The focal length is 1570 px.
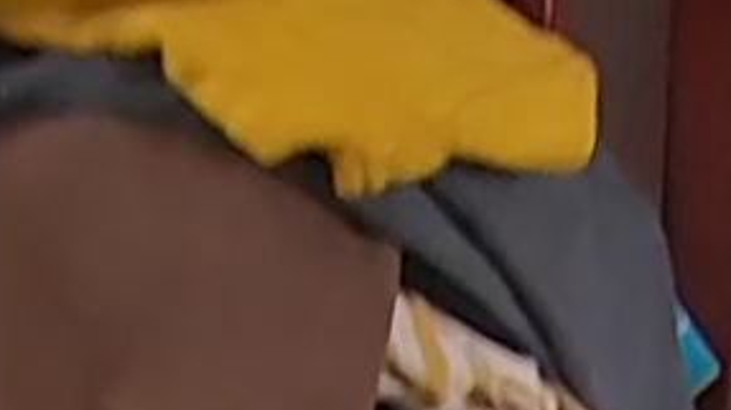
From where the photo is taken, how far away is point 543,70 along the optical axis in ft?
2.088

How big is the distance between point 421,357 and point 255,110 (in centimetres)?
11.8

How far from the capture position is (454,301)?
0.599 metres

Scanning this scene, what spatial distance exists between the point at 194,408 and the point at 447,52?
0.567 ft

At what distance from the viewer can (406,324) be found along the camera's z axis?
58.8 centimetres

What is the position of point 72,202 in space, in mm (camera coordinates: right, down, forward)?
(-99, -1, 541)

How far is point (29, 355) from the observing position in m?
0.531

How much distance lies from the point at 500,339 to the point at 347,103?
12.1 cm

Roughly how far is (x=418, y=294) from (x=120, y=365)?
0.120 metres

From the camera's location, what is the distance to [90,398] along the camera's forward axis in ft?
1.737

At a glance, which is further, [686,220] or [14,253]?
[686,220]

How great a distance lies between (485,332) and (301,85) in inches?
5.13

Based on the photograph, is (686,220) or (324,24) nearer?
(324,24)

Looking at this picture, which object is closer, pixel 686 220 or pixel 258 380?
pixel 258 380

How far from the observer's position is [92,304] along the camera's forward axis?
0.535m

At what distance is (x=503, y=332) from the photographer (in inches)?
23.91

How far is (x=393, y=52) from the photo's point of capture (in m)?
0.582

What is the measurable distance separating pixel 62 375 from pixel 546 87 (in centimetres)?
22.6

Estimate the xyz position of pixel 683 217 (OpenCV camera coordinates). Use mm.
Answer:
(174, 7, 847)

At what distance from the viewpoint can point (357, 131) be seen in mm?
551

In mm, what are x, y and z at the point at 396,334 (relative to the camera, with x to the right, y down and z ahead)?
(11, 49, 588)
